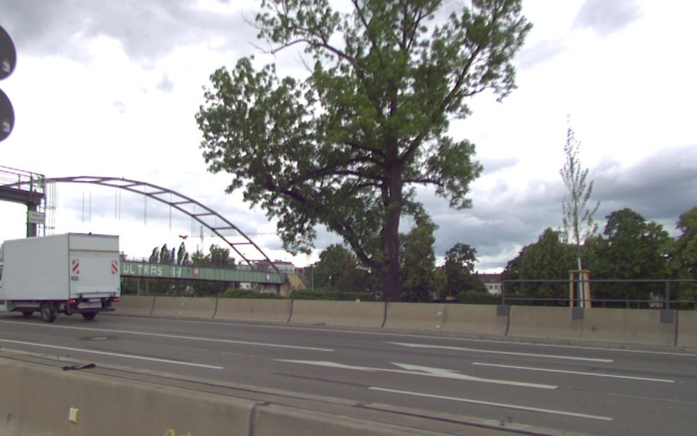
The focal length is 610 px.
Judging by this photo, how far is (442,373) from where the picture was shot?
9.57 metres

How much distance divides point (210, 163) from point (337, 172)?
5744mm

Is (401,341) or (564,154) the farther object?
(564,154)

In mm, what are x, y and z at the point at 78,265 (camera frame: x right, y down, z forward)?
(-8962, 1499, 19277)

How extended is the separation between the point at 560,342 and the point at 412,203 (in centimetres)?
1284

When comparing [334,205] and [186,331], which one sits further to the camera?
[334,205]

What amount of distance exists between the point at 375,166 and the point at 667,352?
14767mm

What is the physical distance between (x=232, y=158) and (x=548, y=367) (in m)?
17.4

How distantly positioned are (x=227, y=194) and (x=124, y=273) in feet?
24.6

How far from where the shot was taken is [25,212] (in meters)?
28.7

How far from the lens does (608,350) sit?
13053mm

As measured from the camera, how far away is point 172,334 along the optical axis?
15910mm

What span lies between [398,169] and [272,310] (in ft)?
28.3

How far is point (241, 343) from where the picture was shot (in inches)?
538

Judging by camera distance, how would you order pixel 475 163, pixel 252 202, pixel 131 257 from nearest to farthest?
pixel 131 257 → pixel 475 163 → pixel 252 202

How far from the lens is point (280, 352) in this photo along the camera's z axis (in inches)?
476

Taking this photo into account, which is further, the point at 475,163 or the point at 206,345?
the point at 475,163

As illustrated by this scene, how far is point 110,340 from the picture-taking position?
14.3 meters

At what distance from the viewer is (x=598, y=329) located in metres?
14.4

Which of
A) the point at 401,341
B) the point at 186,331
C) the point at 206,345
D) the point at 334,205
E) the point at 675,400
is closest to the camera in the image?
the point at 675,400

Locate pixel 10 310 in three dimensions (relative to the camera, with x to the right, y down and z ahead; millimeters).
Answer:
(-12853, 3386, 21575)

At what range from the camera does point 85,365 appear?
33.2 ft

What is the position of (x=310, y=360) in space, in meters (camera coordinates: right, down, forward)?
(-0.71, 2.54, 11.07)
